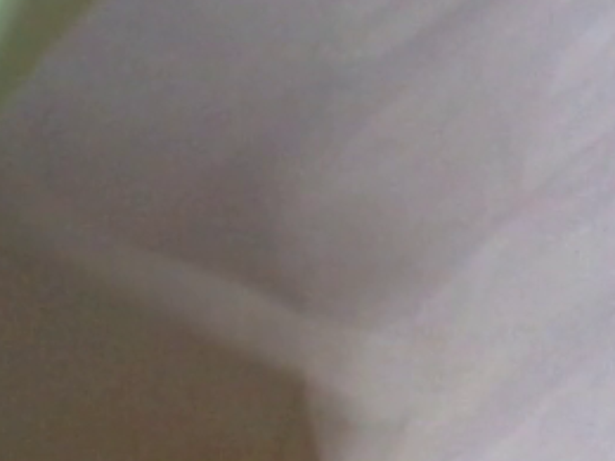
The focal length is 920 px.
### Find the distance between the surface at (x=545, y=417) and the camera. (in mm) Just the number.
103

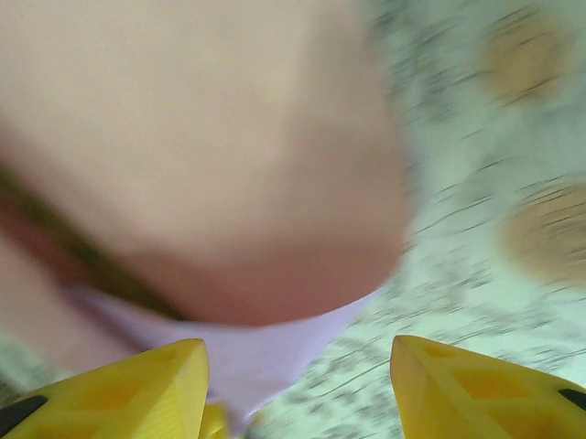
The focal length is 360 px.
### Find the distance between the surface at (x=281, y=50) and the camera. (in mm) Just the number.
111

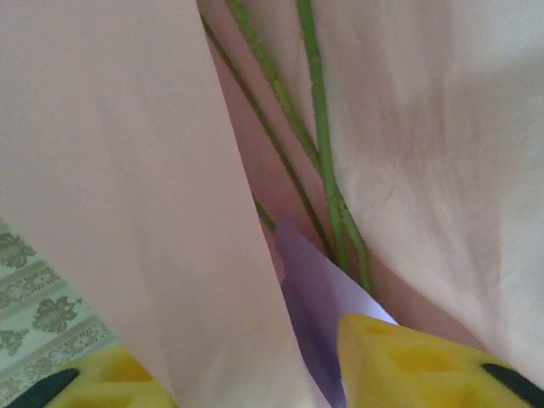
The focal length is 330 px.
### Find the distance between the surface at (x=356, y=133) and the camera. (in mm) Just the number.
135

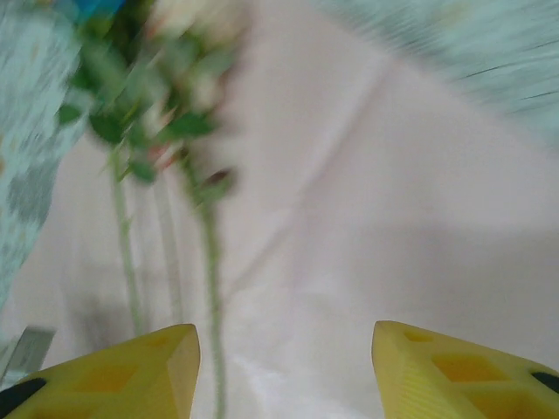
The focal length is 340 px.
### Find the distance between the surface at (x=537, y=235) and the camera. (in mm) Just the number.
188

